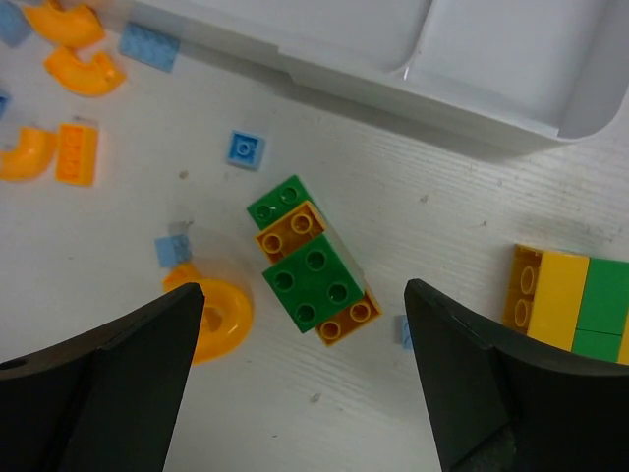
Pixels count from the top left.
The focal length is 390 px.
Input: If I pad the canvas so the white tray at <527, 76> ends up centred, which side needs the extra padding, right or left?
Output: right
Input: If a curtain were drawn across the photo starting from the right edge, would the white tray at <527, 76> be hidden before the centre is?
Output: yes
Input: If the image were mistakenly rotated a full 360 degrees, which side of centre would the green brick at <605, 290> land on, right or left?
Output: right
